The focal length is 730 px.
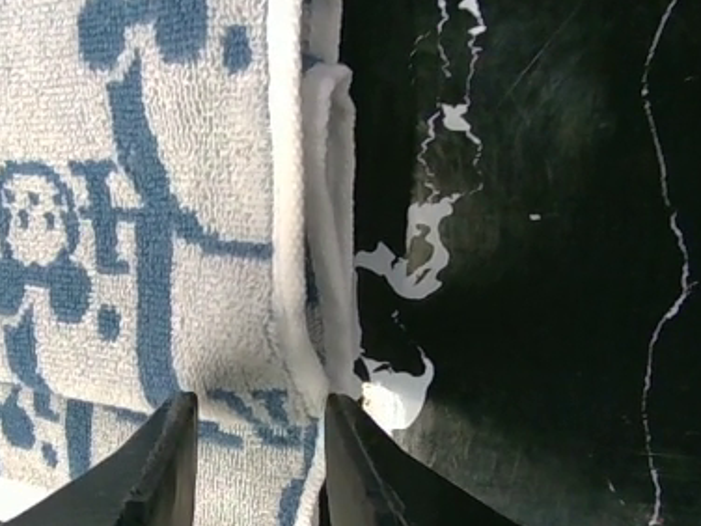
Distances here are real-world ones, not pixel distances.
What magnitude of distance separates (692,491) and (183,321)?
0.340 ft

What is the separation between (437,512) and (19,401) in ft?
0.49

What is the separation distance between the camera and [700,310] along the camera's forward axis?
0.444ft

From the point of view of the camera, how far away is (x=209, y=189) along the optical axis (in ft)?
0.46

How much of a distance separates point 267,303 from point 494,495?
0.07 m

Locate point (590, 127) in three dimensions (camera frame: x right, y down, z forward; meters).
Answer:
(0.042, -0.024, 0.137)

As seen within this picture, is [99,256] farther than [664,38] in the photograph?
Yes

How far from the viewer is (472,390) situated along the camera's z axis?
15.5 cm

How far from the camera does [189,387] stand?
15.2 centimetres

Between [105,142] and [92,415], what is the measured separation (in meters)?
0.08

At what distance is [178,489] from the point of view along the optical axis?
109 millimetres

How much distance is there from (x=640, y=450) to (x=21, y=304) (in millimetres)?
138

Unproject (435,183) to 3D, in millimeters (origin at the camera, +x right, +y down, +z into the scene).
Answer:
(16, -15, 149)

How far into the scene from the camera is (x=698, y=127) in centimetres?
13.1

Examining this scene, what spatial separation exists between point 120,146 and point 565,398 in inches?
4.01

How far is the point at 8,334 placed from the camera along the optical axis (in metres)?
0.17

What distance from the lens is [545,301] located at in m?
0.14

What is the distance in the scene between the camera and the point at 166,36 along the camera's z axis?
0.442ft

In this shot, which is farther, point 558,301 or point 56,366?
point 56,366

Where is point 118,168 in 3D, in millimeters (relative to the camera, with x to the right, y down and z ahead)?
(-47, -19, 147)

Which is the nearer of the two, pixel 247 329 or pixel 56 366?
pixel 247 329
